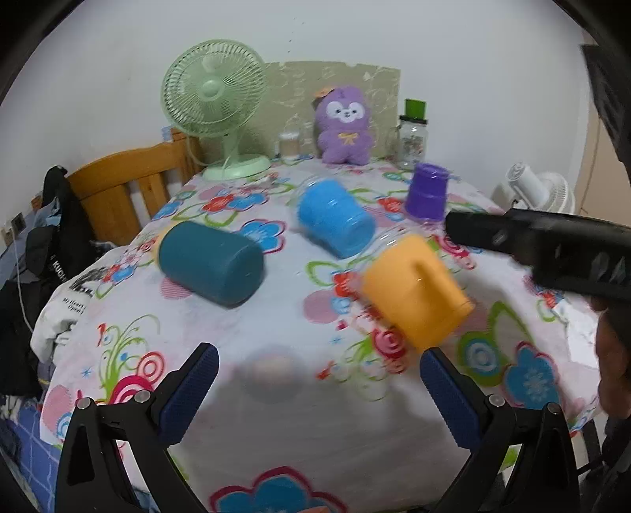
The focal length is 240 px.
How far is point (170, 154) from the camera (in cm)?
53.2
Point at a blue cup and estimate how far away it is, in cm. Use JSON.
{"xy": [329, 214], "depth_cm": 24.0}
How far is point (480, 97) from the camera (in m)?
0.486
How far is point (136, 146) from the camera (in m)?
0.514
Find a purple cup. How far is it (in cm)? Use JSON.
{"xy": [426, 202], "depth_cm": 30.6}
